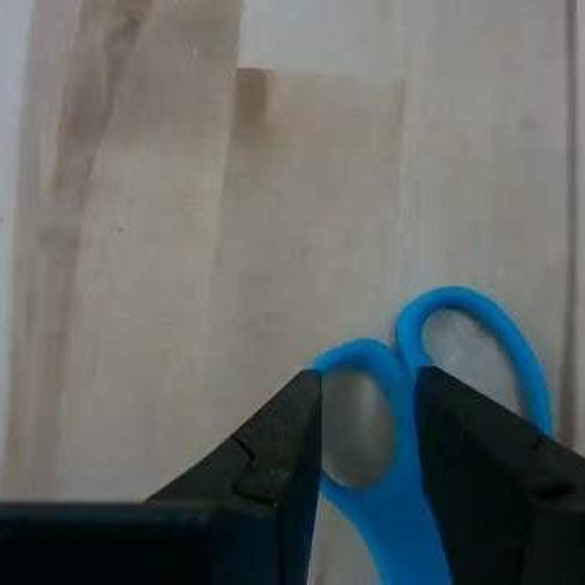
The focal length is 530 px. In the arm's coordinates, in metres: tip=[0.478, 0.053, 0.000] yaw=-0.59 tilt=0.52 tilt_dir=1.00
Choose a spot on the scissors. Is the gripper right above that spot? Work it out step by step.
Scissors: pixel (368, 485)
Where the gripper would land: (365, 390)
Gap right in the picture ≈ 0.000 m
Gap up in the picture ≈ -0.020 m
Picture right, in the arm's axes = (cos(yaw), sin(yaw)) = (cos(-0.59), sin(-0.59)) = (0.831, -0.556)
Picture up, in the arm's axes = (-sin(yaw), cos(yaw)) = (0.556, 0.831)
Move = gap right × picture right + gap up × picture up = 0.000 × (0.831, -0.556) + (-0.020) × (0.556, 0.831) = (-0.011, -0.017) m
New position = tip + move = (0.478, 0.053) + (-0.011, -0.017) = (0.467, 0.036) m
Length of the move = √((-0.011)² + (-0.017)²) = 0.02025 m
Lined up (within 0.02 m)? 0.02025 ≥ 0.02, so no
